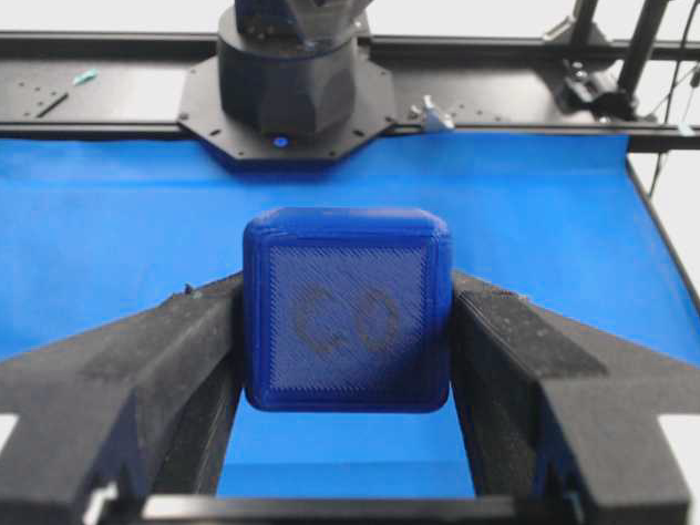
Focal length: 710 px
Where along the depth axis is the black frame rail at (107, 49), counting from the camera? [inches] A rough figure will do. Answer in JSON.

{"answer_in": 30}

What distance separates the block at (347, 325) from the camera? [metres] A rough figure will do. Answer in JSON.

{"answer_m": 0.14}

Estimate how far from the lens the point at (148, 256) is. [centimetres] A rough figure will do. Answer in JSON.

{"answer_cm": 54}

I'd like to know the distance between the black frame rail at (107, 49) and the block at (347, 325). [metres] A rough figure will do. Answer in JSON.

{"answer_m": 0.71}

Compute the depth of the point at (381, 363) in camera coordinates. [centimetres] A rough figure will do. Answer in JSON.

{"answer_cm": 14}

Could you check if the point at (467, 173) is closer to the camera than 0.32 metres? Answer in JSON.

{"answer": false}

